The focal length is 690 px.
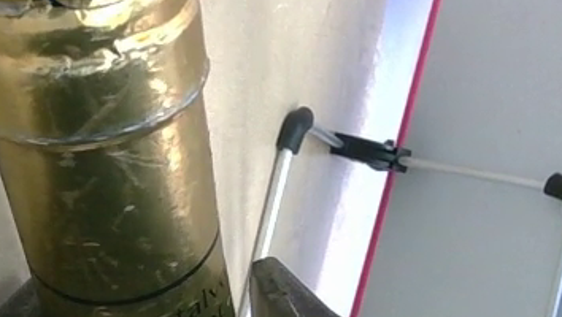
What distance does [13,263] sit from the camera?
14.0 cm

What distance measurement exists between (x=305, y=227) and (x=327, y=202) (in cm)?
4.3

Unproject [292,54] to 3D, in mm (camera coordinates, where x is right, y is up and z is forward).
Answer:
(3, 43, 295)

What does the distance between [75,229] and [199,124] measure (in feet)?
0.08

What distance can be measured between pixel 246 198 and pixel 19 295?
0.554 feet

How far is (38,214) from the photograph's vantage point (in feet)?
0.31

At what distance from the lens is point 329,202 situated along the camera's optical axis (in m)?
0.43

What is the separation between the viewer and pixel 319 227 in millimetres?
416

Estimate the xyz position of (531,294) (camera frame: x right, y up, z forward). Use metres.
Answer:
(0.112, -0.063, 0.332)

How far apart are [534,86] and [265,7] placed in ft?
0.55

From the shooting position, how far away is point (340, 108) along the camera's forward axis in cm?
39.6

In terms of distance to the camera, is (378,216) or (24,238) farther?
(378,216)

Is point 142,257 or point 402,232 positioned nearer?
point 142,257

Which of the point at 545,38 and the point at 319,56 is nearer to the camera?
the point at 319,56

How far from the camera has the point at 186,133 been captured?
9.7 cm

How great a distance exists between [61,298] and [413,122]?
0.34m

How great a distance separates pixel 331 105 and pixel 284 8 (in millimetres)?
108

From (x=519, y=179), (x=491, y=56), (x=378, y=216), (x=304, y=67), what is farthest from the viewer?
(x=378, y=216)

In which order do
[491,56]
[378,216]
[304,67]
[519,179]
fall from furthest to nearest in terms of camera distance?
[378,216]
[491,56]
[519,179]
[304,67]

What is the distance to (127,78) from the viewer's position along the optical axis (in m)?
0.09

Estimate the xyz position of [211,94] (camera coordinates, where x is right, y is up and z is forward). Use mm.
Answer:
(-23, 20, 223)

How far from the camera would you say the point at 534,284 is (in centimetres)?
33.2

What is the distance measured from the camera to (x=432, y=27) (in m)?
0.43
